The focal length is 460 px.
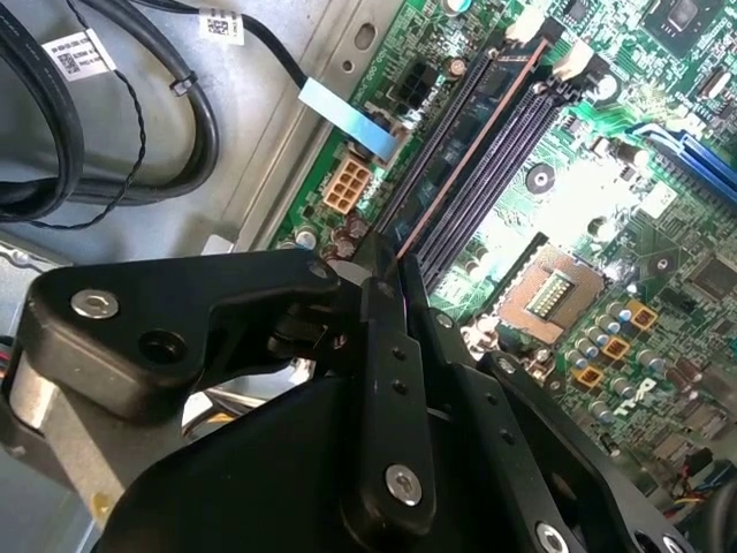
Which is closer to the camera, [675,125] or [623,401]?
[675,125]

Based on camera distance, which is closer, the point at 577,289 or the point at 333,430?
the point at 333,430

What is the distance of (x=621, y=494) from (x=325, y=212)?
12.7cm

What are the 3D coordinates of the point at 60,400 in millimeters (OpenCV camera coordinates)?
(-44, 18, 64)

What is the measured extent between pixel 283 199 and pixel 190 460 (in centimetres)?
13.2

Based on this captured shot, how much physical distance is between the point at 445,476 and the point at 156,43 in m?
0.153

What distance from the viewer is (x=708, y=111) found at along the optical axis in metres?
0.176

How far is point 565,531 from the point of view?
0.067m

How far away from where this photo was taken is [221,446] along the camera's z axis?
6.4cm

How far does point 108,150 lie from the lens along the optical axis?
0.170m

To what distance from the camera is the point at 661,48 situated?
164mm

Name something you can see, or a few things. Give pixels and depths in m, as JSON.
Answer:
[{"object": "ram", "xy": [443, 156], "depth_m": 0.167}]

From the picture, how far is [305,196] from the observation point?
0.567 feet

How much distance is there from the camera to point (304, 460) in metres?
0.069

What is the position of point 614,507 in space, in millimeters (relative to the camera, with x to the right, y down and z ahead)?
(44, 42, 81)

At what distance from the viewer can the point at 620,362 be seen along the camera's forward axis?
0.733 feet

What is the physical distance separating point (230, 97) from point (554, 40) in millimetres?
113

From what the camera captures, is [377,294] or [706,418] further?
[706,418]
